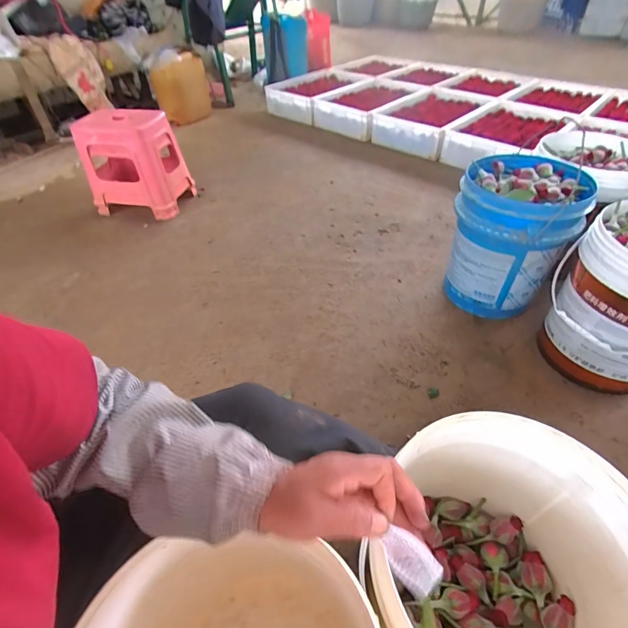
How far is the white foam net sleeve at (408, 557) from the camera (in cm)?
27.6
